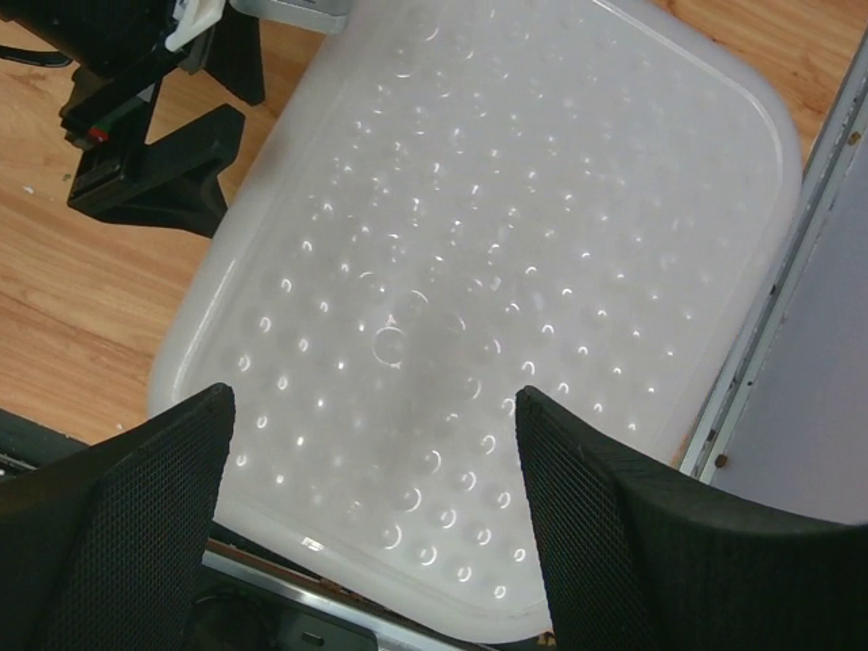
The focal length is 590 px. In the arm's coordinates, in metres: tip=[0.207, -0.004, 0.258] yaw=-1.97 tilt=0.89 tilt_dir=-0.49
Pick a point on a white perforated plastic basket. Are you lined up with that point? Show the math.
White perforated plastic basket: at (507, 224)
Going straight down, the gripper lands at: (358, 372)
Error right in the picture ~ 0.064 m
Error up in the picture ~ 0.063 m
Picture right, in the arm's axes = (cos(yaw), sin(yaw)) = (cos(-1.97), sin(-1.97)) = (-0.389, -0.921)
Picture up, in the arm's axes = (-sin(yaw), cos(yaw)) = (0.921, -0.389)
Move = error right * picture right + error up * picture up = 0.064 * (-0.389, -0.921) + 0.063 * (0.921, -0.389) = (0.033, -0.083) m
New position = tip + move = (0.207, -0.004) + (0.033, -0.083) = (0.240, -0.087) m
Distance to move = sqrt(0.033**2 + (-0.083)**2) = 0.089 m
Lined up (within 0.02 m)? 0.089 >= 0.02, so no
